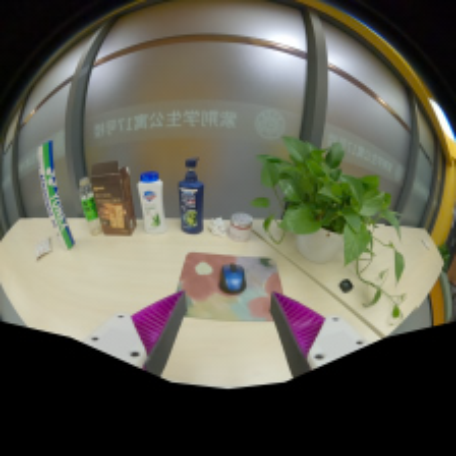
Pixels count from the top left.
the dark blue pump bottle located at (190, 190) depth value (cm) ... 49.7
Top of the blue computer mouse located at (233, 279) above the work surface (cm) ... 3.9
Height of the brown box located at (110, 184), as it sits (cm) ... 24.3
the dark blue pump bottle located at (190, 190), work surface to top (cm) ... 18.5
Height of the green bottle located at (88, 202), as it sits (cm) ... 20.4
